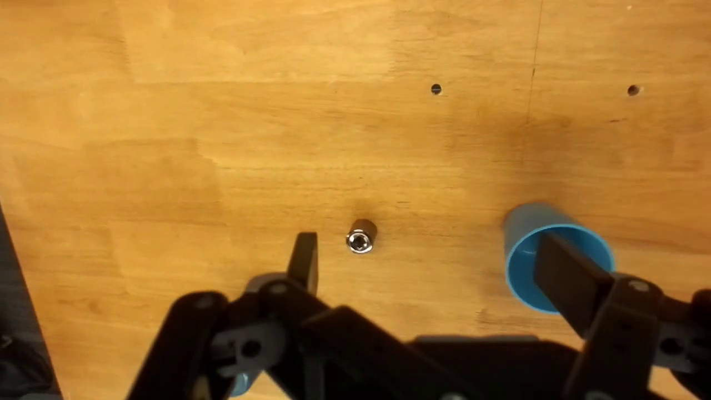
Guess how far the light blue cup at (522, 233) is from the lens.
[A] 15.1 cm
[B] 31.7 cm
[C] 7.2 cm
[B]
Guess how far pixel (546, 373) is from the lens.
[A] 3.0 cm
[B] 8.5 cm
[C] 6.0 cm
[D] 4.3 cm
[B]
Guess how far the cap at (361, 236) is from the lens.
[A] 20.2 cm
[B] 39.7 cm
[B]
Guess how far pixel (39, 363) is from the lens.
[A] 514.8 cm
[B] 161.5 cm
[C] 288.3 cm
[B]
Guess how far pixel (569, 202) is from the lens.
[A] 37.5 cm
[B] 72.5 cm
[A]
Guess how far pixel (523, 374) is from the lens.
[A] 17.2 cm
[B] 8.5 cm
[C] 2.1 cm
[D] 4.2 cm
[B]
